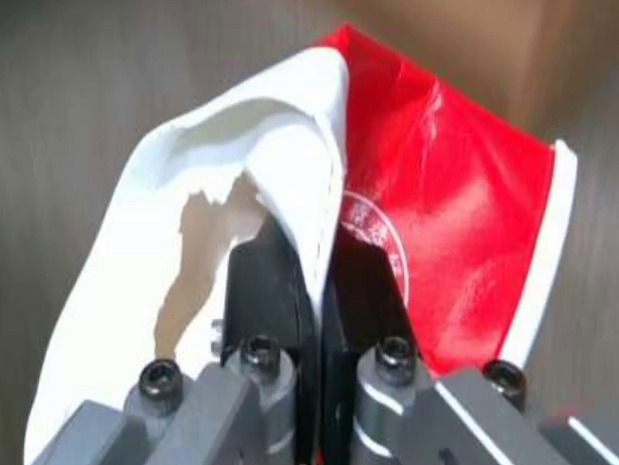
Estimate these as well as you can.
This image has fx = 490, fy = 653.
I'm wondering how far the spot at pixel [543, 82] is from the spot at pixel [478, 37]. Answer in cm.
3.2 centimetres.

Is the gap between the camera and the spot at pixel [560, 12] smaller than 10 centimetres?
No.

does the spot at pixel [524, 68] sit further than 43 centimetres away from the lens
No.

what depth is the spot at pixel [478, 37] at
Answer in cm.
24.1 centimetres.

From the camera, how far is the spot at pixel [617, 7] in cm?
24.8 centimetres.

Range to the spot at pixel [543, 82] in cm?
23.4 centimetres.

